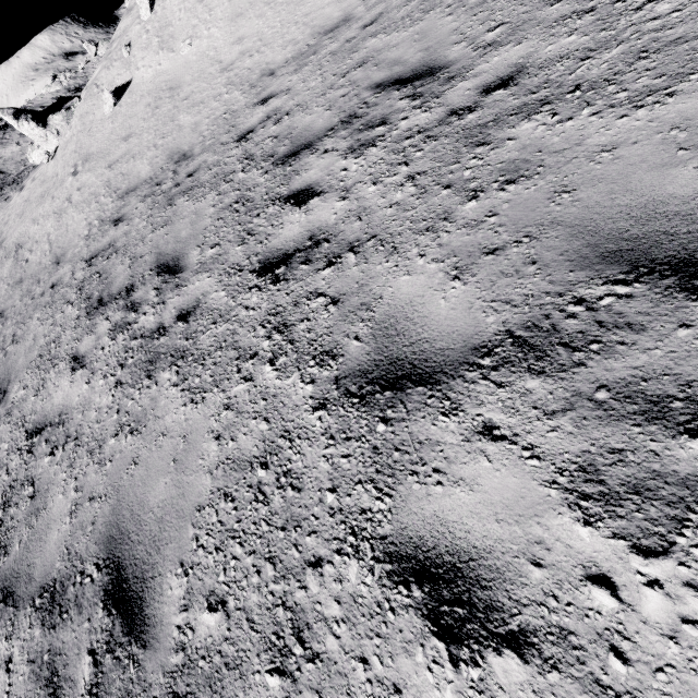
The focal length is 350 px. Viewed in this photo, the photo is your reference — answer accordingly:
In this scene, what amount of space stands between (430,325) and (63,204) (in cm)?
1253

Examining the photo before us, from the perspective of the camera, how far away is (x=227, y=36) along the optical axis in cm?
959

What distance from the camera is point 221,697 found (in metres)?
1.84

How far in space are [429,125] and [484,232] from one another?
183cm

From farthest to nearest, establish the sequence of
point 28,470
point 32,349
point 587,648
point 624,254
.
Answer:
point 32,349
point 28,470
point 624,254
point 587,648

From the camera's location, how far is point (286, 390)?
2760 mm

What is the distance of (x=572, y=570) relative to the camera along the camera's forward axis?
137 centimetres

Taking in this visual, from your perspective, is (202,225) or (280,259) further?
(202,225)

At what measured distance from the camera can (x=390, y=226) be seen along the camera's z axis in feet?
10.1

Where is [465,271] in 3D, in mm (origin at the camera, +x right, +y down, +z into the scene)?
(790, -531, 2375)

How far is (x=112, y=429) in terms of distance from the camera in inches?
150

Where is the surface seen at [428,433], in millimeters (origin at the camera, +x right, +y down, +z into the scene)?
(444, 474, 1958)

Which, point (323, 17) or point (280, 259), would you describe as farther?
point (323, 17)

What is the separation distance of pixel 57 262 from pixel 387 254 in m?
9.51

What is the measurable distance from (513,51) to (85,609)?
6129mm

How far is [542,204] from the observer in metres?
2.32

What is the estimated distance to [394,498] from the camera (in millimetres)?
1885

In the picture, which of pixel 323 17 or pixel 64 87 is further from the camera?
pixel 64 87

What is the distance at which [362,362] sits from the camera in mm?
2471

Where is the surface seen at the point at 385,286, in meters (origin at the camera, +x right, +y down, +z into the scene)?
(0.28, -0.49, 2.72)

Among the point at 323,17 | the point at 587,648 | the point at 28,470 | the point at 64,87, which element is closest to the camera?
the point at 587,648

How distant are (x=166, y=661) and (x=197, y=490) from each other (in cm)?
99

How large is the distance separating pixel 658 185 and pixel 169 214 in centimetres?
681
